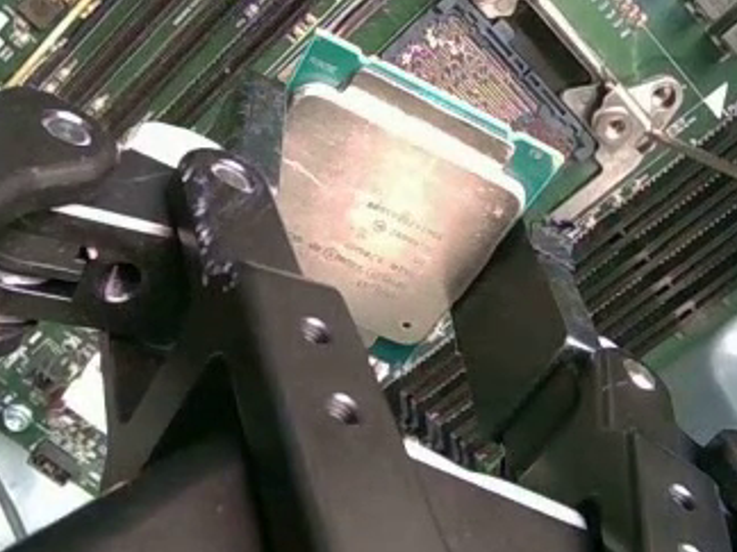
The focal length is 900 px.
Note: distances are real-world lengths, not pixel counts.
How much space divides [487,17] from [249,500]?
5.73 inches

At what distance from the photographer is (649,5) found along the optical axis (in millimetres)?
198

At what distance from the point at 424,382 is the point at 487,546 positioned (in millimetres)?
158

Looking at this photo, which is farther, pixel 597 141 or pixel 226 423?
pixel 597 141

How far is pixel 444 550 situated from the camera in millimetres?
72

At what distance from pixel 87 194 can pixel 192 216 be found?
0.01 m

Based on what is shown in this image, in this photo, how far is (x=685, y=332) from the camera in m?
0.24

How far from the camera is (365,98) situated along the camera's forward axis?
0.14 meters

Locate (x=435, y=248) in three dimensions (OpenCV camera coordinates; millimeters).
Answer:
(11, -5, 151)

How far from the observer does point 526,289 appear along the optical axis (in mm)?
139

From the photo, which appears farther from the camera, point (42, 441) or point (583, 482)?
point (42, 441)

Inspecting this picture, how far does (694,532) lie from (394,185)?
2.81 inches

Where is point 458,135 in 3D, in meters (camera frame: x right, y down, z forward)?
(0.014, -0.023, 0.144)

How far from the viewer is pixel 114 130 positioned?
0.20 metres

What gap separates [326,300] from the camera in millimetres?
94

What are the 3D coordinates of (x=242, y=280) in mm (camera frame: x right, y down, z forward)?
(-13, 0, 91)

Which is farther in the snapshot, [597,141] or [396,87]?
[597,141]

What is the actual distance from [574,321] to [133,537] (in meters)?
0.08

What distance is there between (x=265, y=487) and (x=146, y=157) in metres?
0.06

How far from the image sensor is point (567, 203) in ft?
0.72

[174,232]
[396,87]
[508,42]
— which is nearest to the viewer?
[174,232]

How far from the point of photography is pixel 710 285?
0.23 metres

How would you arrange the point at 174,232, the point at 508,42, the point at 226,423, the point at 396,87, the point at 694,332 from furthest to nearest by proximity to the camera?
the point at 694,332, the point at 508,42, the point at 396,87, the point at 174,232, the point at 226,423
